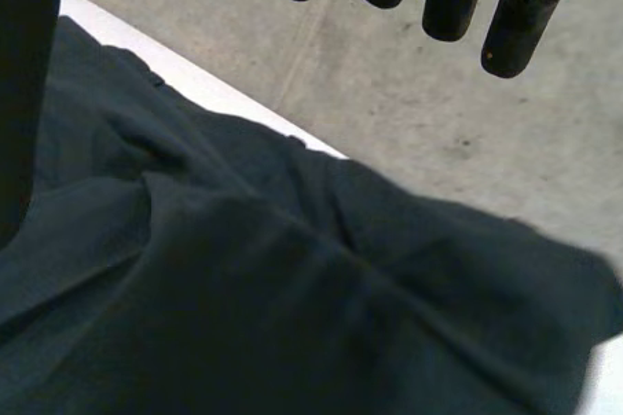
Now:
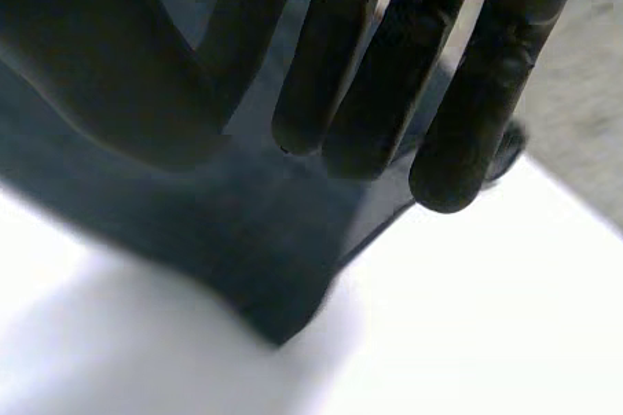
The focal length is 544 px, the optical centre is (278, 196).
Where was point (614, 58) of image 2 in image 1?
[433, 92]
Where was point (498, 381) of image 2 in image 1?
out of view
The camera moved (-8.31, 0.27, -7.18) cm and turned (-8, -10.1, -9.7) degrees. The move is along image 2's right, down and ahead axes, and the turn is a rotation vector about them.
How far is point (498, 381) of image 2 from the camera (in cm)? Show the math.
Same point in image 1: out of view, so can't triangulate
Depth ≈ 25.9 cm
